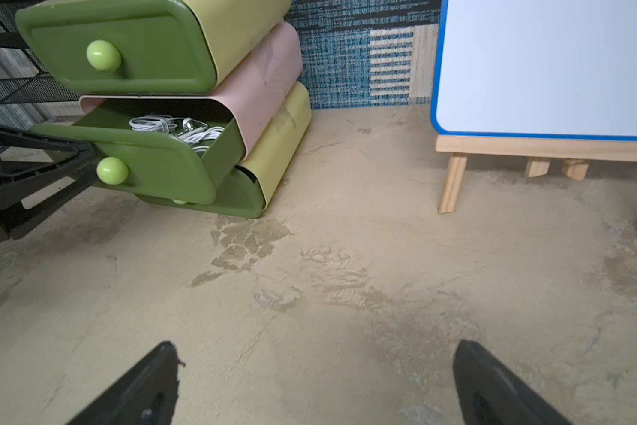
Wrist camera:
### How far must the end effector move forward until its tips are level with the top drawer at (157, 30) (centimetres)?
Estimated 20.0cm.

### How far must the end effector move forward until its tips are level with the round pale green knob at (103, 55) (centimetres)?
Estimated 20.9cm.

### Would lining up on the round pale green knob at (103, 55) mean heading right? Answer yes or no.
No

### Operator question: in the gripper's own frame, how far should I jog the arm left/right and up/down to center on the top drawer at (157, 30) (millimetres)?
Move the gripper 131mm left and 95mm up.

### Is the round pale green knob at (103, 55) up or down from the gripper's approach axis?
You'd move up.

